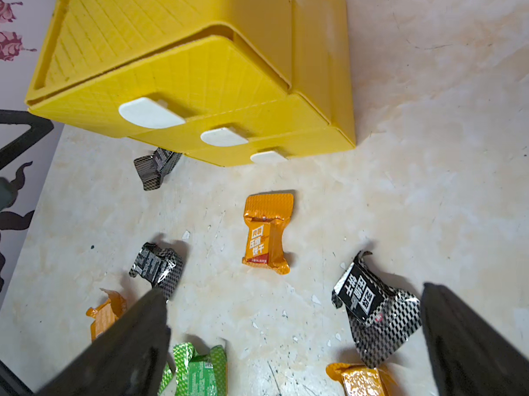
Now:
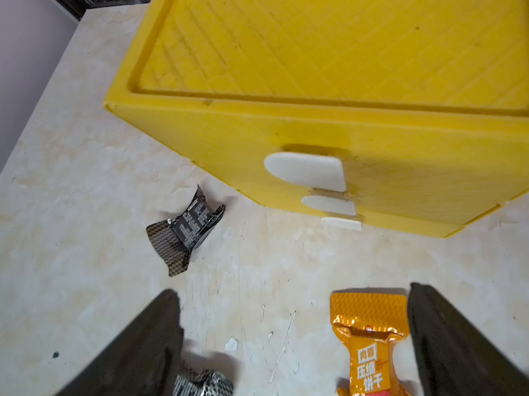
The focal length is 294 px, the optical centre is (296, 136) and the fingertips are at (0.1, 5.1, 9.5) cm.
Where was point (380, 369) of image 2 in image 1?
[263, 241]
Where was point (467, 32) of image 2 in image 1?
out of view
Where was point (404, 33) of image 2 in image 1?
out of view
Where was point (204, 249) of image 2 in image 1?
[173, 174]
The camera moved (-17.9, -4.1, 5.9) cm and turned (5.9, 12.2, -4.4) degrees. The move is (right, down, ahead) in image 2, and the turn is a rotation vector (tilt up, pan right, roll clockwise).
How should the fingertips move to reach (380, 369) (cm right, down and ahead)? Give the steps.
Same point in image 1: (263, 241)
Lens distortion: small
Corrected for the turn = (263, 241) rotated by (-5.9, -12.2, 4.4) degrees = (184, 278)
Disparity in x = 184 - 380 = -196 px
Pixels from centre = 184 - 296 = -112 px
Depth = (focal length × move right - pixels from centre × move ahead) / disparity = (294 × (-17.9) - (-112) × 5.9) / (-196) = (-5262.6 - (-660.8)) / (-196) = -4601.8 / (-196) = 23.5 cm
Right of the camera ≈ 6.8 cm
Down from the camera ≈ 17.5 cm
From the fingertips = (right, down, depth) - fingertips = (6.8, 17.5, 23.5) - (0.1, 5.1, 9.5) = (6.7, 12.4, 14.0) cm
Between the fingers? no
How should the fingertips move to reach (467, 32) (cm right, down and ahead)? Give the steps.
Same point in image 1: out of view, so can't triangulate
Depth by eye ≈ 10.8 cm
Right of the camera ≈ 6.3 cm
Down from the camera ≈ -3.5 cm
From the fingertips = (right, down, depth) - fingertips = (6.3, -3.5, 10.8) - (0.1, 5.1, 9.5) = (6.2, -8.6, 1.3) cm
Between the fingers? no
